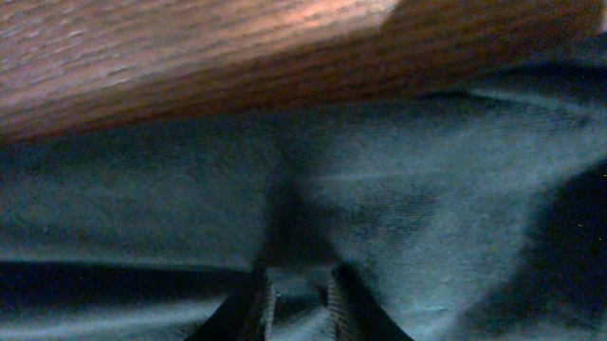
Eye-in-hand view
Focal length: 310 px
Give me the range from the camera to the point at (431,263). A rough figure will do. 0.09 m
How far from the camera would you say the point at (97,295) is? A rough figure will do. 0.10 m
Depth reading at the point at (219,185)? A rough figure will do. 0.08 m
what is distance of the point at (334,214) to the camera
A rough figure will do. 0.09 m
